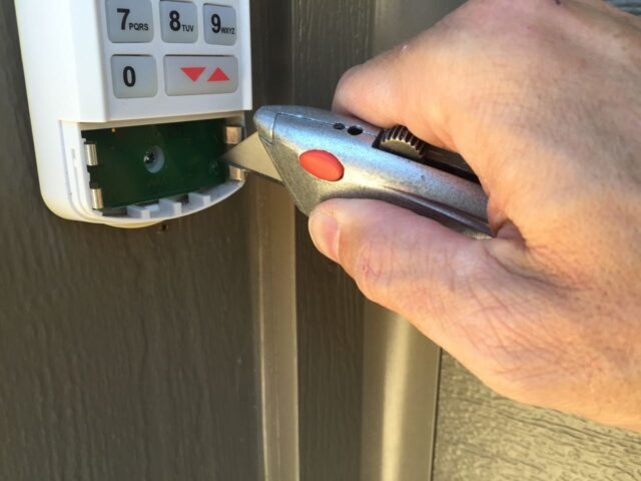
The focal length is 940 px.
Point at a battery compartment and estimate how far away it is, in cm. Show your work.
Pixel: (153, 163)
Edge pixels: (89, 175), (224, 149)
Apparent span = sqrt((224 - 89)**2 + (175 - 149)**2) = 137 px
True span ~ 4.7 cm
Depth = focal length * true span / apparent span = 940 * 4.7 / 137 = 32.2 cm
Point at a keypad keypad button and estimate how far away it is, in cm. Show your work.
Pixel: (200, 74)
Edge pixels: (164, 74), (237, 74)
Apparent span = 237 - 164 = 73 px
True span ~ 2.4 cm
Depth = focal length * true span / apparent span = 940 * 2.4 / 73 = 30.9 cm
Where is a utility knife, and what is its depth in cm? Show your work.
Pixel: (362, 166)
Edge pixels: (249, 136), (486, 198)
Apparent span = sqrt((486 - 249)**2 + (198 - 136)**2) = 245 px
True span ~ 8.4 cm
Depth = focal length * true span / apparent span = 940 * 8.4 / 245 = 32.2 cm
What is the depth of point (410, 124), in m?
0.330
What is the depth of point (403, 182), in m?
0.320
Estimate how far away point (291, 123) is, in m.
0.323
